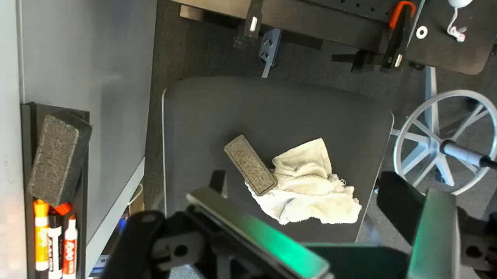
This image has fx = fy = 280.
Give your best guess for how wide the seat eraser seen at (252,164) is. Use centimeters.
roughly 5.2 cm
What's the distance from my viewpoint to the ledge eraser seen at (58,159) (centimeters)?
roughly 37.7 cm
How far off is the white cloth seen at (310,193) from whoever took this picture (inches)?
roughly 24.6 in
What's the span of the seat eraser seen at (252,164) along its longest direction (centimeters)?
roughly 13.3 cm
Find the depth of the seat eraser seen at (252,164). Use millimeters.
roughly 592 mm
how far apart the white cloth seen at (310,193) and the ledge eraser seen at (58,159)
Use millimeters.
roughly 468 mm
